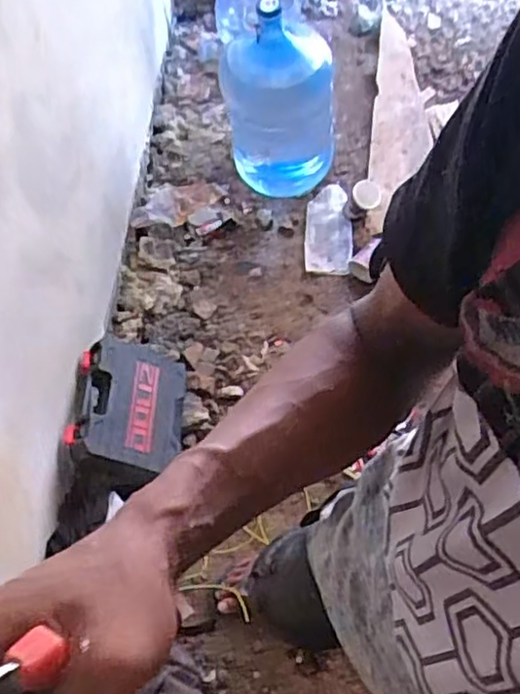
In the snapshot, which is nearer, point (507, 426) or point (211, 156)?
point (507, 426)

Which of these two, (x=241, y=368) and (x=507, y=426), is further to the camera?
(x=241, y=368)

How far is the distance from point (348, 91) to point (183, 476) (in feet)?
5.906

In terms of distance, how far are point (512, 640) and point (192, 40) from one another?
211.1 centimetres

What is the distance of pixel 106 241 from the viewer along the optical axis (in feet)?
5.351

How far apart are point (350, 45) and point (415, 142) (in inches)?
14.03

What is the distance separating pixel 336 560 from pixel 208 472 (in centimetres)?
33.2

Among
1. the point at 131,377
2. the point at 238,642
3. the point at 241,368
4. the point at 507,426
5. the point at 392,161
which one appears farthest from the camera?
the point at 392,161

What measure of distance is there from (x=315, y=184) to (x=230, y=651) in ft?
3.783

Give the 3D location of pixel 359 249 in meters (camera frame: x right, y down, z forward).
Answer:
(0.245, -0.238, 1.706)

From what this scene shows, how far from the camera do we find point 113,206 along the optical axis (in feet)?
5.354

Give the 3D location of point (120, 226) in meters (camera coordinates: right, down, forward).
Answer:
(-0.333, -0.284, 1.669)

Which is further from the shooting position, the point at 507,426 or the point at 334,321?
the point at 334,321

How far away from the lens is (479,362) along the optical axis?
29.4cm

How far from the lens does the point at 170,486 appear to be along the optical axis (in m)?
0.309

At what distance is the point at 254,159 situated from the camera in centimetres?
174.0

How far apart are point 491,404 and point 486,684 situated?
182 mm

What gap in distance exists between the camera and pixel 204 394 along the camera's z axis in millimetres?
1554

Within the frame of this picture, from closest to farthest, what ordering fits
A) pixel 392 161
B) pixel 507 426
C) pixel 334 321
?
pixel 507 426, pixel 334 321, pixel 392 161

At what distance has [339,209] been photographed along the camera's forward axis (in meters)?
1.818

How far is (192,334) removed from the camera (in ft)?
5.398

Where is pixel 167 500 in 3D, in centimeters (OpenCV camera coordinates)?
(-4.1, 6.8, 29.8)

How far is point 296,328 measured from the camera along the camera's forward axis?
167.6 centimetres
